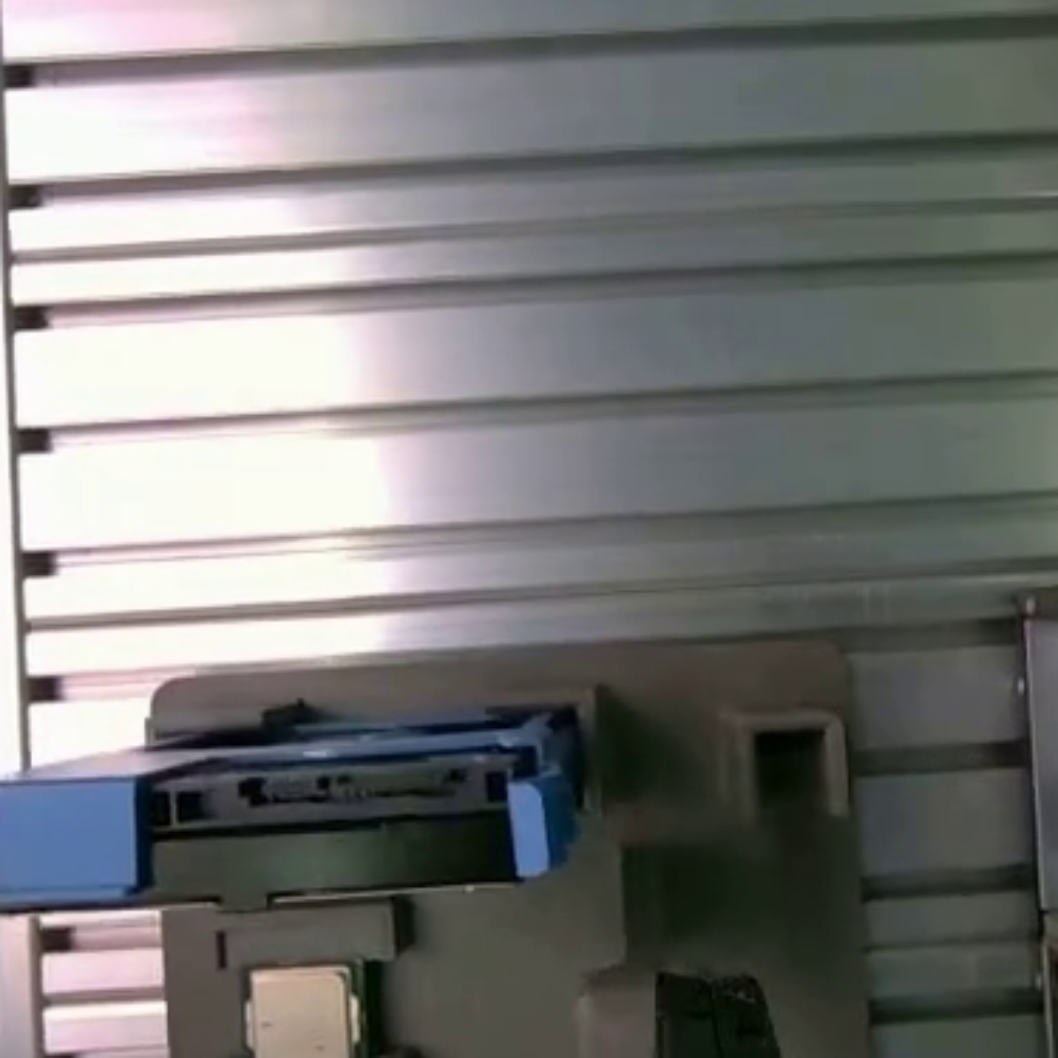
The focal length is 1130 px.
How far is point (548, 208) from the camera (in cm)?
36.3
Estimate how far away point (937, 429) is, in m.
0.364
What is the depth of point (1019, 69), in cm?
36.8
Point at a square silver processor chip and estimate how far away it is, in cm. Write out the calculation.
Location: (299, 1008)
Edges: (248, 1022), (358, 1022)
Apparent size = 358 − 248 = 110 px
Physical size ≈ 3.3 cm
Depth = focal length × physical size ÷ apparent size = 1130 × 3.3 ÷ 110 = 33.9 cm
